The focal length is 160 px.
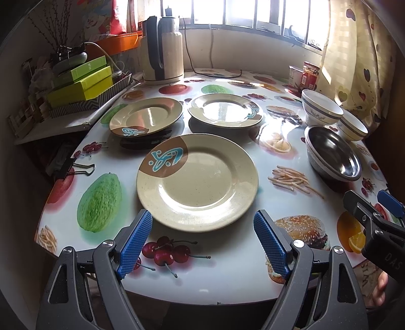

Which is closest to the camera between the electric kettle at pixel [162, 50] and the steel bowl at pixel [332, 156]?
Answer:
the steel bowl
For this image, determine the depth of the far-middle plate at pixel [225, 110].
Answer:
29.4 cm
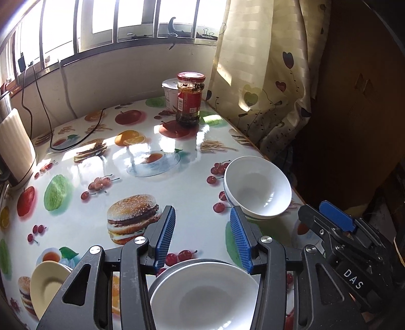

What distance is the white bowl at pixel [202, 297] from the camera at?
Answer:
11.9 cm
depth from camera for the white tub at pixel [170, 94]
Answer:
38.7 cm
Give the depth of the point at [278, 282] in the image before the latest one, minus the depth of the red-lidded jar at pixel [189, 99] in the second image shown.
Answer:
-22.4 cm
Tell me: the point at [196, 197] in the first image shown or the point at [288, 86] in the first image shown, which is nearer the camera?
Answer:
the point at [196, 197] in the first image shown
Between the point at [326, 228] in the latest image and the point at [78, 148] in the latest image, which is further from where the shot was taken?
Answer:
the point at [78, 148] in the latest image
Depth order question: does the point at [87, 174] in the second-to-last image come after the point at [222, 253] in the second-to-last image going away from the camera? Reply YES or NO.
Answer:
YES
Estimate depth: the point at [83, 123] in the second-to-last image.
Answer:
30.7 cm
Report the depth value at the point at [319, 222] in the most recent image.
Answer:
10.8 cm
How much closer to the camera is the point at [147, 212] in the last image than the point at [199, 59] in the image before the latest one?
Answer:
35.8 cm
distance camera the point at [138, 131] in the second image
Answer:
36.4 cm
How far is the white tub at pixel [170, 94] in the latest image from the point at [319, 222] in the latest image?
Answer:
42.6 cm
